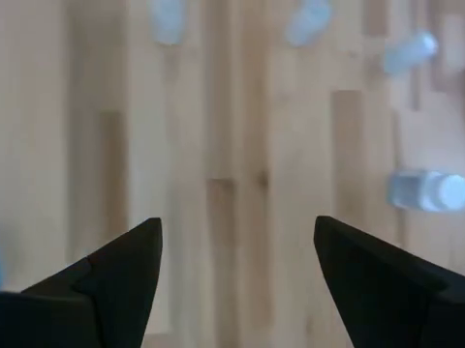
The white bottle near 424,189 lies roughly 35.1 centimetres from the fingertips.
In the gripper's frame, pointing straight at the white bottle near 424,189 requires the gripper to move down.
